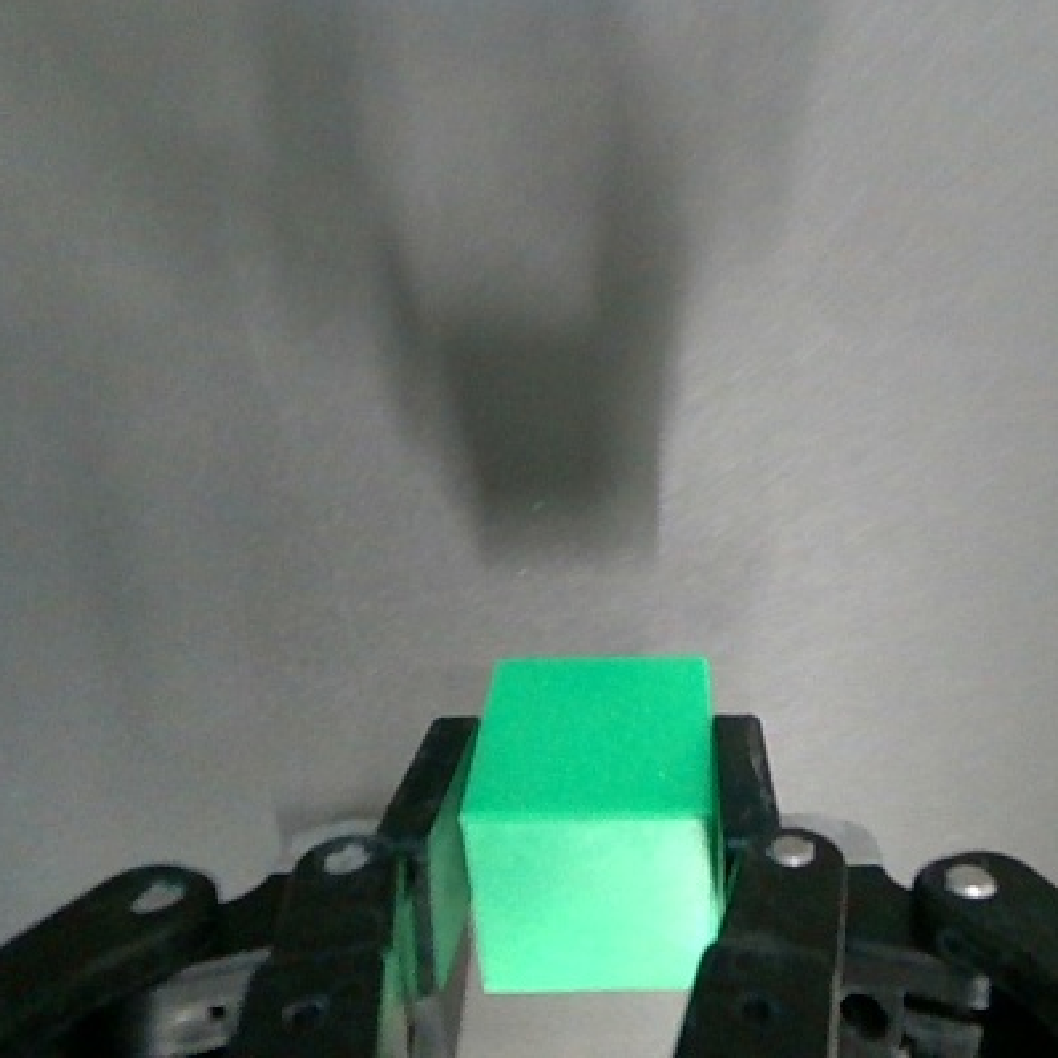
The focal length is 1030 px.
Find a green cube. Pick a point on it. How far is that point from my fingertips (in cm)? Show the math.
Where the fingertips would meet: pixel (597, 821), depth: about 16.4 cm
Green cube: pixel (591, 804), depth: about 13.7 cm
Forward = object depth - fingertip depth = 13.7 - 16.4 = -2.7 cm
Right of the fingertips: about 0.1 cm
Down from the fingertips: about -1.3 cm
Distance = sqrt(forward^2 + right^2 + down^2) = sqrt((-2.7)^2 + 0.1^2 + (-1.3)^2) = 3.0 cm
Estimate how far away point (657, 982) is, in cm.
14.7
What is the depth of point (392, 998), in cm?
9.2
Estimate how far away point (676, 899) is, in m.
0.140
